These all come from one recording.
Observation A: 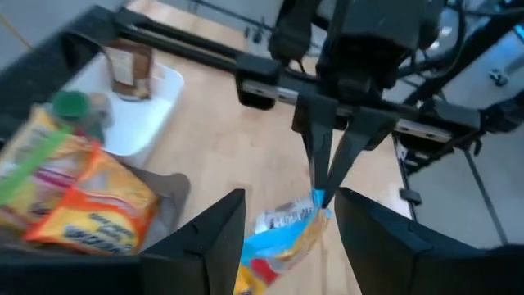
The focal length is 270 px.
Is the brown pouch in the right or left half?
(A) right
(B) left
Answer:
B
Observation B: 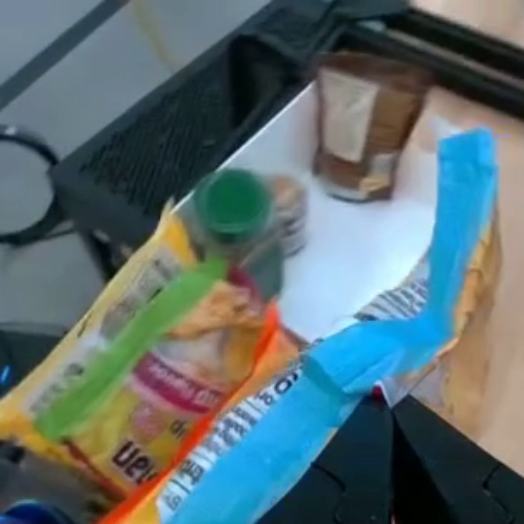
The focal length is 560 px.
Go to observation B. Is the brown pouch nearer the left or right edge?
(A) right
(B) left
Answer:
A
